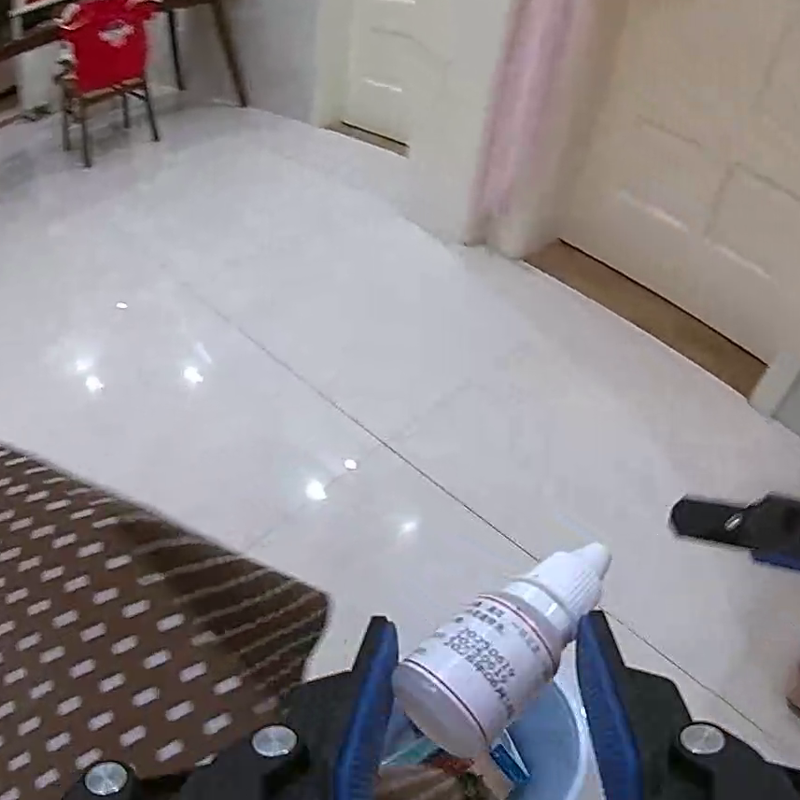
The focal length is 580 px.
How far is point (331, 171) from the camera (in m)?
1.941
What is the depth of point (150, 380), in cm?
114.4
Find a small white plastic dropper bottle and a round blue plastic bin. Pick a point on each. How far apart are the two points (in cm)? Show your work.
Small white plastic dropper bottle: pixel (481, 669), depth ≈ 10.8 cm
Round blue plastic bin: pixel (549, 736), depth ≈ 67.3 cm
Gap in the image plane ≈ 29.1 cm
Depth gap = 67.3 − 10.8 = 56.5 cm
Straight-line distance = √(gap in the image plane² + depth gap²) = √(29.1² + 56.5²) = 63.6 cm
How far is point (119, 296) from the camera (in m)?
1.307
